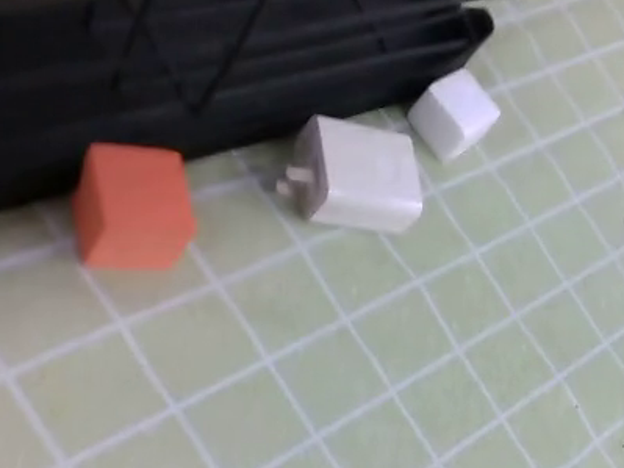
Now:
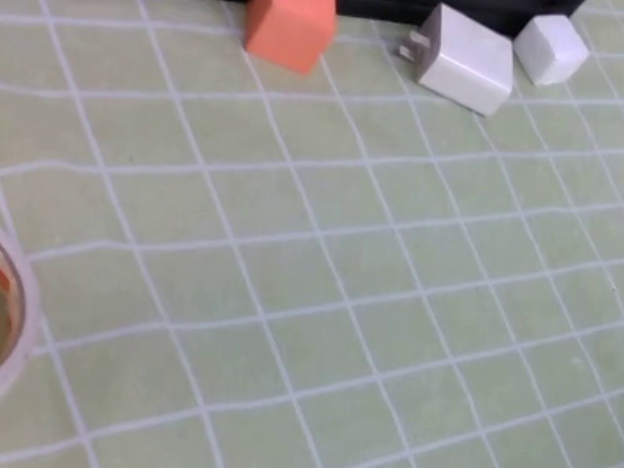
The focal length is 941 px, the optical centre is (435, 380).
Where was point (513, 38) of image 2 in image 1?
[408, 112]
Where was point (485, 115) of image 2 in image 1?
[395, 233]
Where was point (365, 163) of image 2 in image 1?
[265, 363]
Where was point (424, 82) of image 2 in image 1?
[315, 219]
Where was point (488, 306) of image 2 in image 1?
out of view
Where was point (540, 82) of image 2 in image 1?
[448, 157]
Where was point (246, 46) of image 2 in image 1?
[82, 260]
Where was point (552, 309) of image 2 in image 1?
[514, 463]
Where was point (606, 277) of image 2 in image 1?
[564, 392]
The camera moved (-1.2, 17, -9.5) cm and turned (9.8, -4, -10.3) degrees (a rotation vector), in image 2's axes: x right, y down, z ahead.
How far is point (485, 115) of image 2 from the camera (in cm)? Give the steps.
Same point in image 1: (395, 233)
Lens distortion: small
With the camera's turn undone = (395, 233) rotated by (-9.8, 4, 10.3) degrees = (473, 395)
Parallax in y = 395 − 115 = 280 px
Pixels from centre = 395 − 380 = 15 px
Depth = (focal length × move down − pixels from centre × move ahead) / parallax = (941 × 17 − 15 × (-9.5)) / 280 = (15997 − (-142.5)) / 280 = 16139.5 / 280 = 57.6 cm
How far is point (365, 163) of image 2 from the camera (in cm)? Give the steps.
Same point in image 1: (265, 363)
Lens distortion: small
With the camera's turn undone = (265, 363) rotated by (-9.8, 4, 10.3) degrees = (322, 499)
Parallax in y = 499 − 163 = 336 px
Pixels from centre = 499 − 380 = 119 px
Depth = (focal length × move down − pixels from centre × move ahead) / parallax = (941 × 17 − 119 × (-9.5)) / 336 = (15997 − (-1130.5)) / 336 = 17127.5 / 336 = 51.0 cm
